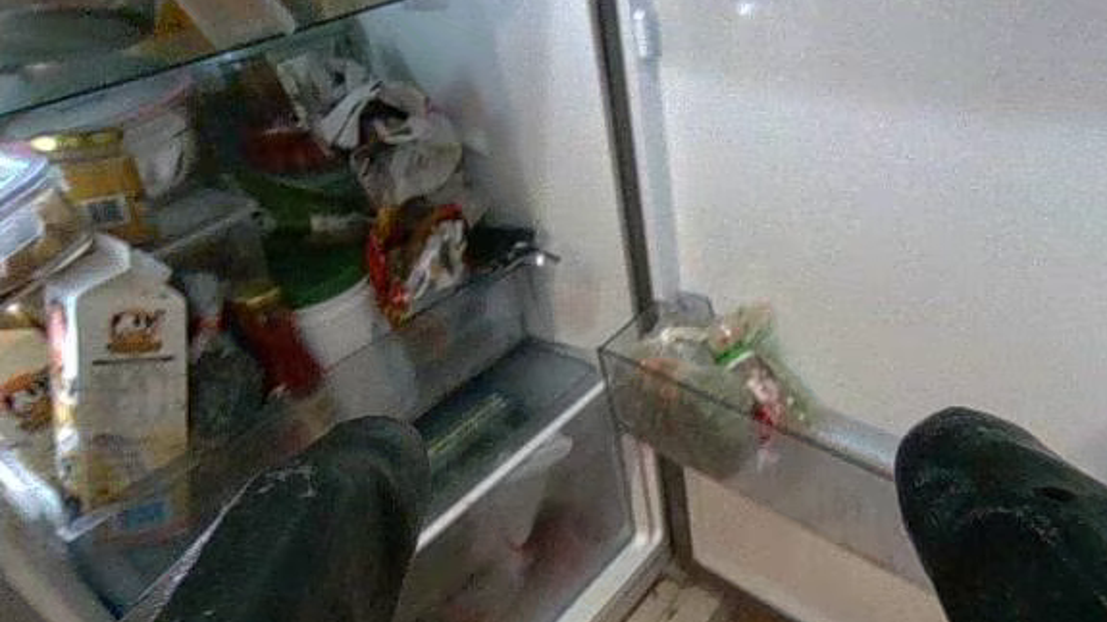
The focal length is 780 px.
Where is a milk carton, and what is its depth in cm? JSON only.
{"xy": [118, 324], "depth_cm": 53.0}
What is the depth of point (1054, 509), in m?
0.07
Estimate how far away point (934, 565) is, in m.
0.09
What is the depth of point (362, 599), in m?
0.08
